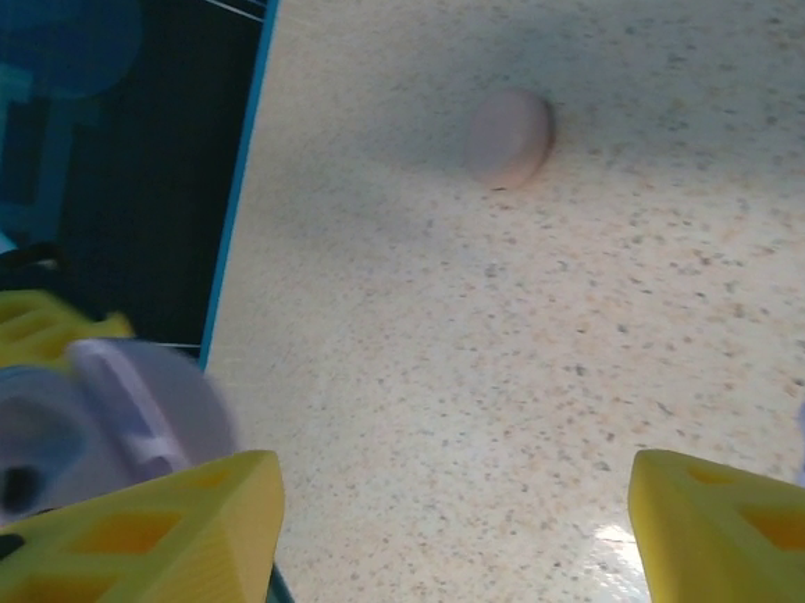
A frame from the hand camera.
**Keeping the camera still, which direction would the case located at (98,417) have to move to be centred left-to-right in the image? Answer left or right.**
right

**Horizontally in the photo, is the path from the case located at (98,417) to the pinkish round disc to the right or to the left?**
right

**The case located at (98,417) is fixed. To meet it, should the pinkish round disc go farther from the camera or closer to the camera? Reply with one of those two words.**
closer

